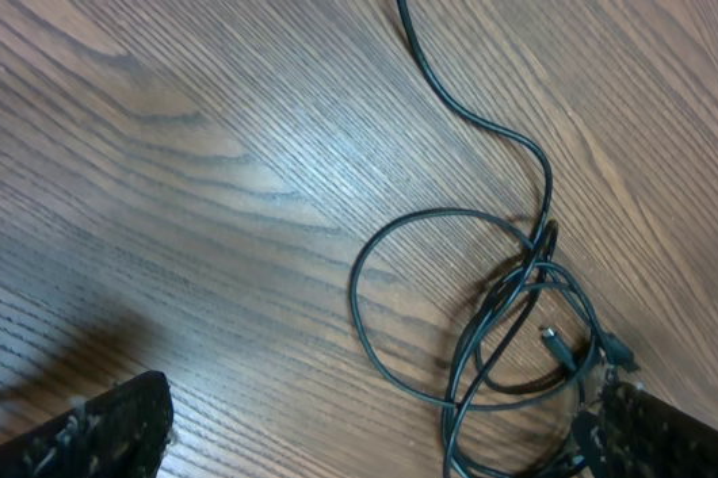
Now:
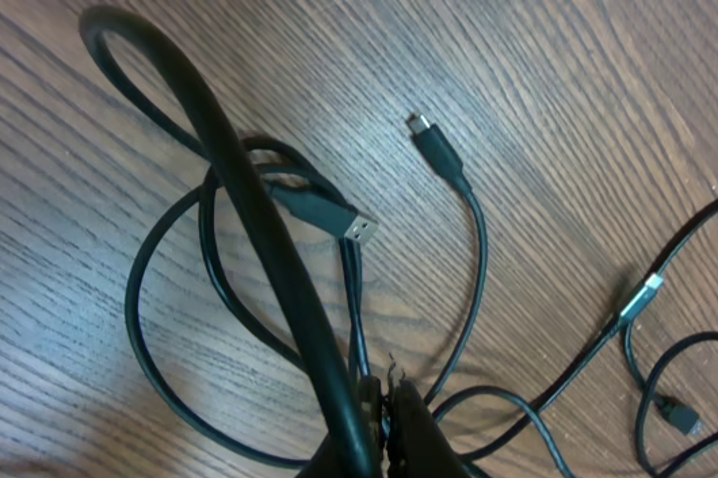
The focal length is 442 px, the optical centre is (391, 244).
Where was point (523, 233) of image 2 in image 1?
[417, 149]
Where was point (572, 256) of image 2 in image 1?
[461, 171]
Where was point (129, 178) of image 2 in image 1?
[60, 91]
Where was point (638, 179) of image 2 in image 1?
[507, 105]
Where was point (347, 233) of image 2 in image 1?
moved
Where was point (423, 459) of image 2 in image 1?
on the gripper
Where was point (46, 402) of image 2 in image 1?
out of view
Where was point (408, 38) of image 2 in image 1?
out of view
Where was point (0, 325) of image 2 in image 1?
out of view
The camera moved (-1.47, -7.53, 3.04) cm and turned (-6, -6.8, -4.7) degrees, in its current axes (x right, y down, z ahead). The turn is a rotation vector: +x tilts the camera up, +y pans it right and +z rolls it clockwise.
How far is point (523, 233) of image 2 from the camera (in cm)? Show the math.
Same point in image 1: (417, 149)
Lens distortion: small
Without the rotation = (417, 149) rotated by (6, 6.8, 4.7) degrees = (482, 102)
Shift in y = 102 - 233 = -131 px
Pixels from centre = 102 - 244 = -142 px
Depth = (focal length · move down - pixels from centre · move ahead) / shift = (442 · (-7.53) - (-142) · 3.04) / (-131) = (-3328.26 - (-431.68)) / (-131) = -2896.58 / (-131) = 22.1 cm
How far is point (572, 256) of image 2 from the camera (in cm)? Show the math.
Same point in image 1: (461, 171)
Lens distortion: small
Without the rotation = (461, 171) rotated by (6, 6.8, 4.7) degrees = (526, 128)
Shift in y = 128 - 256 = -128 px
Pixels from centre = 128 - 244 = -116 px
Depth = (focal length · move down - pixels from centre · move ahead) / shift = (442 · (-7.53) - (-116) · 3.04) / (-128) = (-3328.26 - (-352.64)) / (-128) = -2975.62 / (-128) = 23.2 cm
